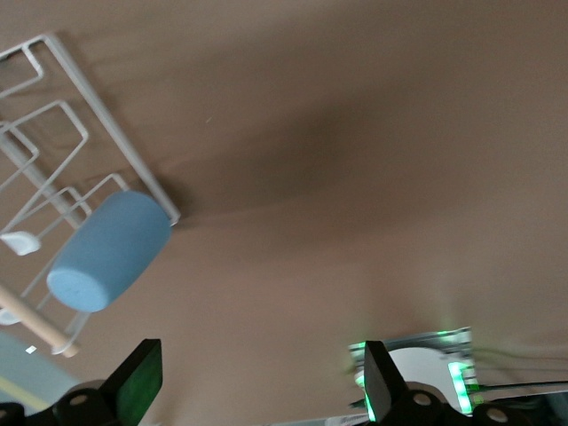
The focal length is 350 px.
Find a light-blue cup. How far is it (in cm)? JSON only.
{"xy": [106, 252], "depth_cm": 29.7}
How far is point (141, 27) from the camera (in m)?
0.301
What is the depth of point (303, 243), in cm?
44.7
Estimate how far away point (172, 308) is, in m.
0.546
